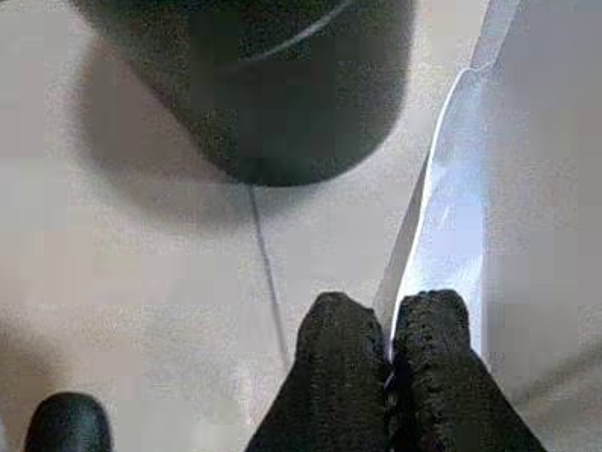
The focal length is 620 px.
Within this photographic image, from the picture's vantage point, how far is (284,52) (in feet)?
1.121

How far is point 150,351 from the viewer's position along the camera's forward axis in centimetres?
53.2

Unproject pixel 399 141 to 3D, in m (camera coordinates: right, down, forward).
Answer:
(0.088, -0.074, 0.544)

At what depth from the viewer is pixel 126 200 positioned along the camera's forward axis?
1.890 feet

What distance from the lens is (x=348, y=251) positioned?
0.523m

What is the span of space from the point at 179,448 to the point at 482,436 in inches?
19.03

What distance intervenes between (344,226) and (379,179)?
0.052 metres

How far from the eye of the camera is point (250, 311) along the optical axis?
0.526 m

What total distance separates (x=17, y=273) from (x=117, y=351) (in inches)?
4.83

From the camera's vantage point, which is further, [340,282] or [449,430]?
[340,282]

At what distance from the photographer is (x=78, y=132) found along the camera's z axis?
0.602 meters

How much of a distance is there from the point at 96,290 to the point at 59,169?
126 millimetres

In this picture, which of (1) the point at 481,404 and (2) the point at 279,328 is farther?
(2) the point at 279,328

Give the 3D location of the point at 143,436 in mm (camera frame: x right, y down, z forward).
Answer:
(-133, 178, 509)

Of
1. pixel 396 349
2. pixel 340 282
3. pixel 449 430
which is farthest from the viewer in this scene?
pixel 340 282

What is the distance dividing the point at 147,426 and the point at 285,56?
33.5 cm

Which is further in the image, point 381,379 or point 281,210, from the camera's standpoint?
point 281,210

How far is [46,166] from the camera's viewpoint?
0.596 m

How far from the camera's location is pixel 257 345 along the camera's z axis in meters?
0.516

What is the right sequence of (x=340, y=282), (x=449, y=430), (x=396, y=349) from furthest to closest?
(x=340, y=282), (x=396, y=349), (x=449, y=430)

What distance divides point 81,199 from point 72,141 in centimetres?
6.0

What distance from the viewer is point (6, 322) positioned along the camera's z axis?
21.87 inches

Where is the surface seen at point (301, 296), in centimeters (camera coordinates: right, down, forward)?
(0.1, 6.1, 52.0)
